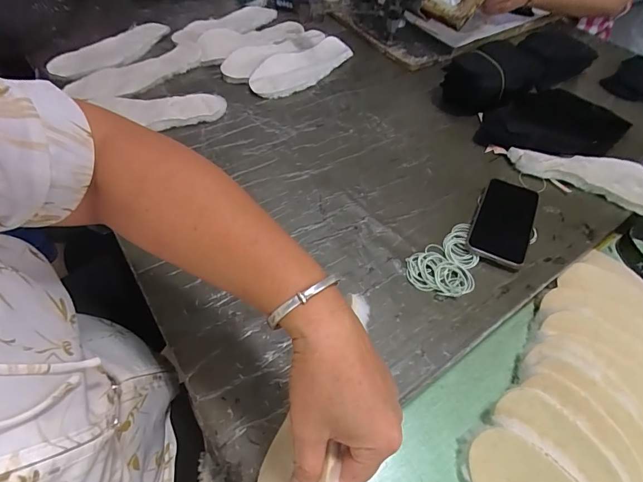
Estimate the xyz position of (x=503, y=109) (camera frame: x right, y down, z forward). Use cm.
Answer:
(34.5, -24.9, 70.6)

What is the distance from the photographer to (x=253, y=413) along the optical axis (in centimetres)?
36.7

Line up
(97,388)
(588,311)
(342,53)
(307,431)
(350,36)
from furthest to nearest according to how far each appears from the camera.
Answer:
1. (350,36)
2. (342,53)
3. (588,311)
4. (97,388)
5. (307,431)

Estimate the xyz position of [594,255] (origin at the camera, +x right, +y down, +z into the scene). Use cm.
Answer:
(40.7, 2.2, 55.8)

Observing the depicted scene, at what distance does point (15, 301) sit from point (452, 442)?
41.9 centimetres

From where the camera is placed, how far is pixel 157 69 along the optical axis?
71.9 cm

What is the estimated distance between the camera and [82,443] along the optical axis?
220 mm

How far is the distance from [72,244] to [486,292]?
0.58m

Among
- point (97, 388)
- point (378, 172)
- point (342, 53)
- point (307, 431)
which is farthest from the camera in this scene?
point (342, 53)

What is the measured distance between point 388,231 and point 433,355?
0.604ft

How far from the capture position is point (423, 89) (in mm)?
776

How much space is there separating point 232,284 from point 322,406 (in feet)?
0.31

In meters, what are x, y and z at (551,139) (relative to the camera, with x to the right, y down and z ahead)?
(0.384, -0.170, 0.624)

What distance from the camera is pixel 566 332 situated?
450 millimetres

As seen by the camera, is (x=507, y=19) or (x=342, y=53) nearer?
(x=342, y=53)

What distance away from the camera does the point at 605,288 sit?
1.634 feet

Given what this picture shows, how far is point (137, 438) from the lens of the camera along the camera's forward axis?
34.4 cm

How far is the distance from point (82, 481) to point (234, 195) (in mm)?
195

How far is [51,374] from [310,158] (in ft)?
1.55

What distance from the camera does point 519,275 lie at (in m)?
0.49

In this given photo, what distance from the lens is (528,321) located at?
503 millimetres

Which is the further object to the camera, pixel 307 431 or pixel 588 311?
pixel 588 311

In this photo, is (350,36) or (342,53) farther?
(350,36)
